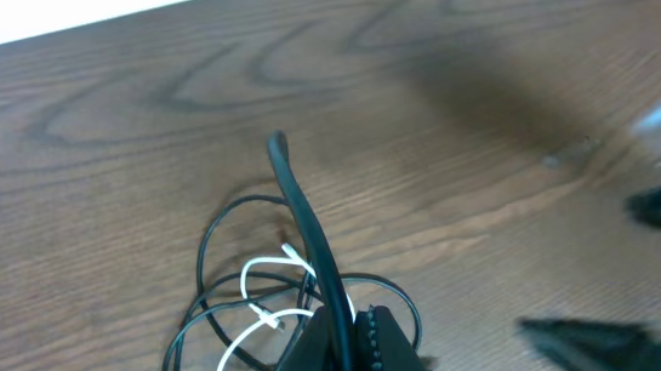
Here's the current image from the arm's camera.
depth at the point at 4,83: 15.0 in
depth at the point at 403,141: 16.1 in
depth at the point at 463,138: 16.4 in
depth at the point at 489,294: 14.6 in
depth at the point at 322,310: 3.4 in
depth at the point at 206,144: 15.1 in
